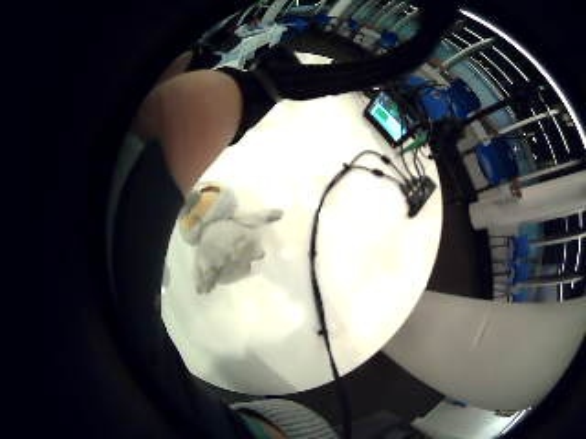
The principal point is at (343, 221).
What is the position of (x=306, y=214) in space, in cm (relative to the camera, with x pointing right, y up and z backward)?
(-5.5, 1.0, -21.9)

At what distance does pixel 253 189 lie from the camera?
0.613 ft

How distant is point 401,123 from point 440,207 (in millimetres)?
250

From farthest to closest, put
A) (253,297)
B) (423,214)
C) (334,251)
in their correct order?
(423,214) → (334,251) → (253,297)

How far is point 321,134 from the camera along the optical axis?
0.259 m

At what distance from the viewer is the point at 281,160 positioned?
21.5cm

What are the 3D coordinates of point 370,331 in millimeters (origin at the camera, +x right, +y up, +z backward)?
(49, -198, -218)

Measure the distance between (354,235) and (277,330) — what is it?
195mm

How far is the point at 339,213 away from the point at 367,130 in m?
0.224

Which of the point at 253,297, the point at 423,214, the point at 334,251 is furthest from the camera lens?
the point at 423,214

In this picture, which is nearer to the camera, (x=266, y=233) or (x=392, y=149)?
(x=266, y=233)

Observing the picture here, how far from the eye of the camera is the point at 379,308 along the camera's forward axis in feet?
0.775

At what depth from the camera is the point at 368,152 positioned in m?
0.298

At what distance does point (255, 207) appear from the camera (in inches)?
7.25

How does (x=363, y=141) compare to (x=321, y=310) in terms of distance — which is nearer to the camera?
(x=321, y=310)

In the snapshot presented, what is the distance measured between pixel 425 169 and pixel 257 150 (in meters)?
0.422

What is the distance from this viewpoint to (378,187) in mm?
290

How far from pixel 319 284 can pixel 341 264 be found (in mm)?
46

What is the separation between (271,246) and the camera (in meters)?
0.187

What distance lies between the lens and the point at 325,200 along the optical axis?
238 mm

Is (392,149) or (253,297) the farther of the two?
(392,149)

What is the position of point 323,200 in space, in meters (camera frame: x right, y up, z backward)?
(-0.032, 0.033, -0.231)

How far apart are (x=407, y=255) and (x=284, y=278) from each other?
233 mm
